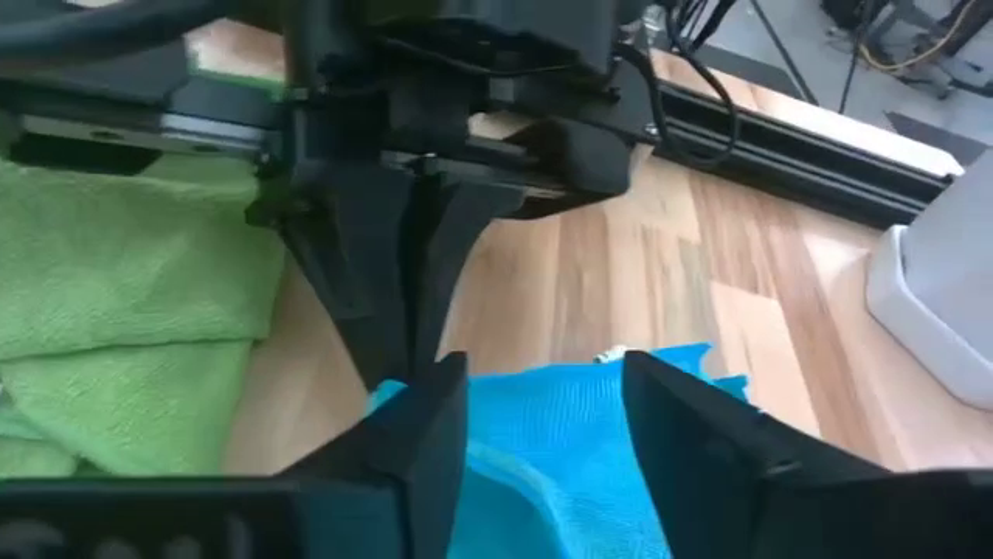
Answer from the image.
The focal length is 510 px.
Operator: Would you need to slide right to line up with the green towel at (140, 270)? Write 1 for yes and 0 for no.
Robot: 0
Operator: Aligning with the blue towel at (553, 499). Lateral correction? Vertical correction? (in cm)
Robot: 0.7 centimetres to the right, 7.0 centimetres down
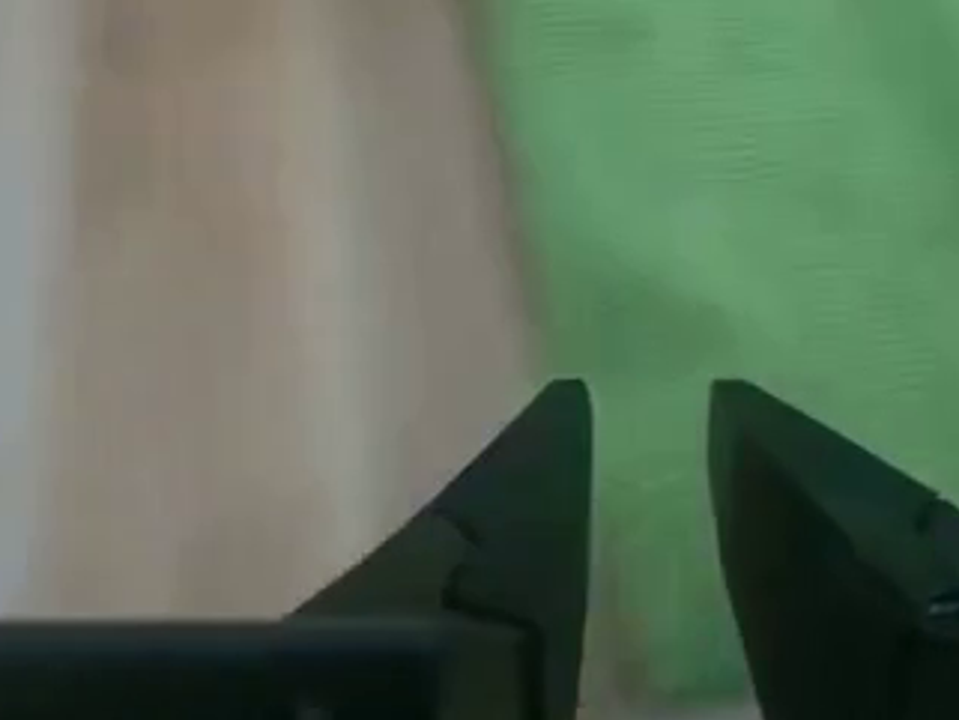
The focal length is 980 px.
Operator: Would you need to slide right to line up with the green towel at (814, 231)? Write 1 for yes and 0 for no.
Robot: 1
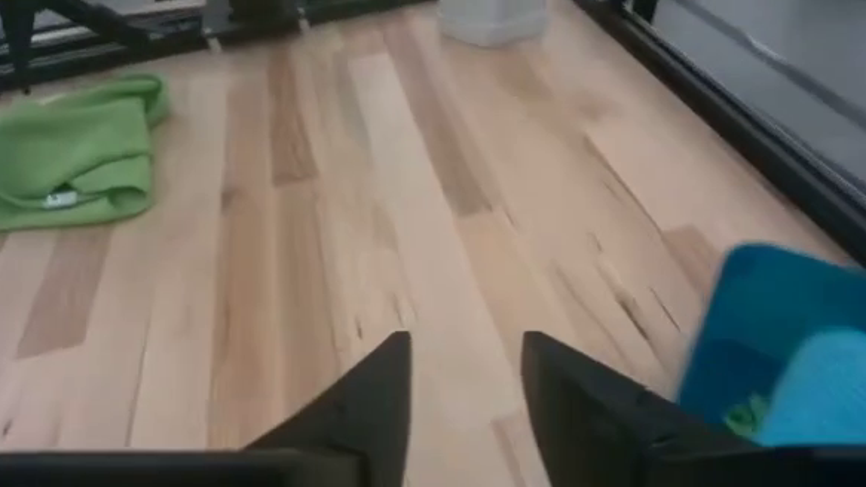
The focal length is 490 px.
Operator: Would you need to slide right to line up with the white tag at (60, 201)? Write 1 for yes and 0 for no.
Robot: 0
